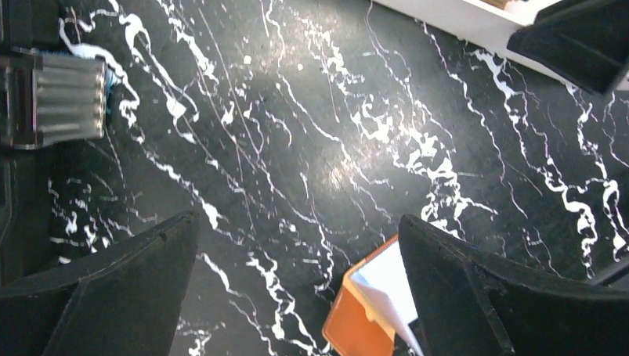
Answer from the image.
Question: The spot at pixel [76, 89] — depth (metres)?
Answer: 0.258 metres.

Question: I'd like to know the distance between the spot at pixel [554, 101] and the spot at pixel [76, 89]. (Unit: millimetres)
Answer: 453 millimetres.

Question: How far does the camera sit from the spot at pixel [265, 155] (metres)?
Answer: 0.334 metres.

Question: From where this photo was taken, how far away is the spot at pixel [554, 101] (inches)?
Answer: 14.3 inches.

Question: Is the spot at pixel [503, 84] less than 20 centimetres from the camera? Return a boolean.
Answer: False

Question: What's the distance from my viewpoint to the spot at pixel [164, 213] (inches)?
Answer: 13.2 inches.

